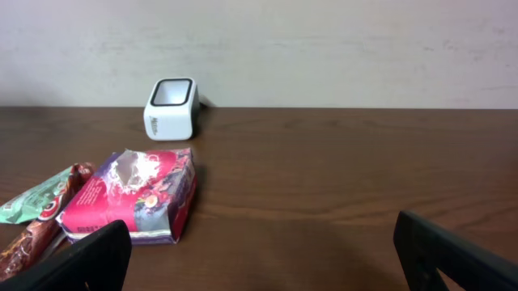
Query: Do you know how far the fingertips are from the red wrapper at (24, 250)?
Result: 30 cm
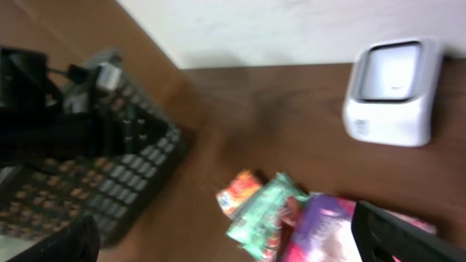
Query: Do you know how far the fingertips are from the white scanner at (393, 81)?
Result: 33 cm
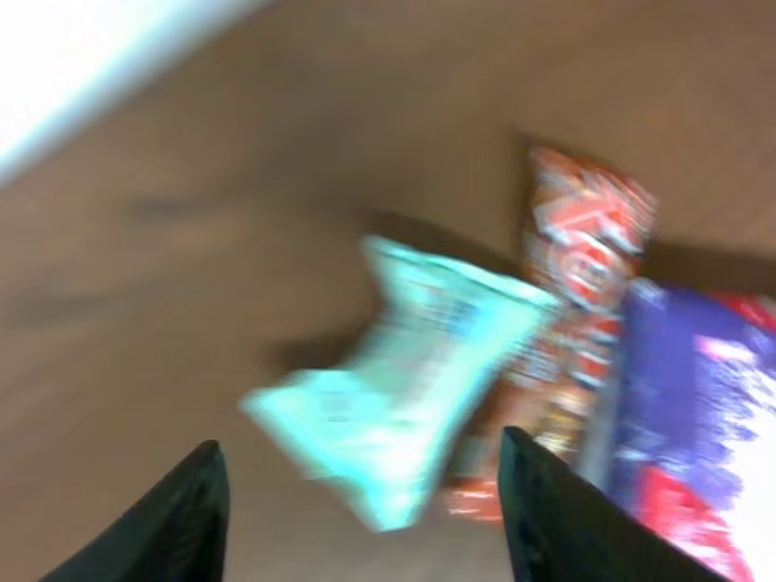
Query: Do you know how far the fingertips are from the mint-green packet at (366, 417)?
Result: 12 cm
